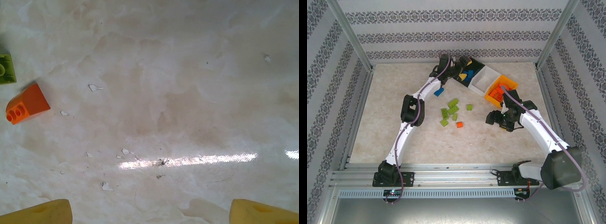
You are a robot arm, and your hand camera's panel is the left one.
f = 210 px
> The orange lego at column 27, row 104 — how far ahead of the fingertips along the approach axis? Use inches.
5.4 in
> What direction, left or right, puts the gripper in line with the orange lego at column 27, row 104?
left
